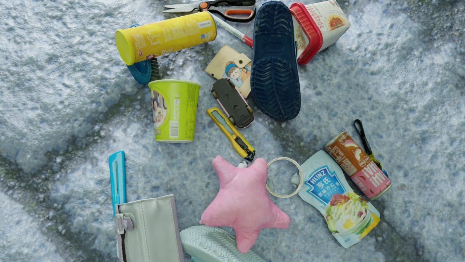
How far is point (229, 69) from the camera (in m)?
0.757
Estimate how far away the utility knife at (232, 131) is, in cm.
74.0
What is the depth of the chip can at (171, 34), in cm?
71.5
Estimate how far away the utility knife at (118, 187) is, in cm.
70.0
